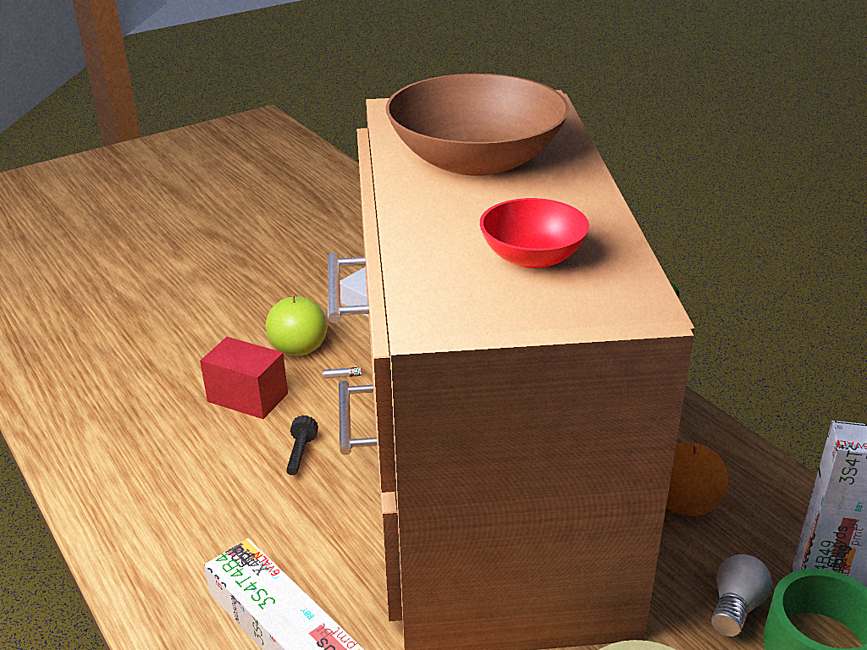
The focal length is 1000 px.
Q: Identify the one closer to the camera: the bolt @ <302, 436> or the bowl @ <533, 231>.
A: The bowl.
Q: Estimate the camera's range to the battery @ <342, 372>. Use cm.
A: ~117.1 cm.
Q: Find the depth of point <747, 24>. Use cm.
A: ~515.3 cm.
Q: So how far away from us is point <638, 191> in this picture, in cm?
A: ~360.0 cm.
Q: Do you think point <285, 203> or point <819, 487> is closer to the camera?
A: Point <819, 487>.
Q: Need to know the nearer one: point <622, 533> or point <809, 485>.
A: Point <622, 533>.
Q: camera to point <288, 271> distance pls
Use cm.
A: ~137.9 cm.
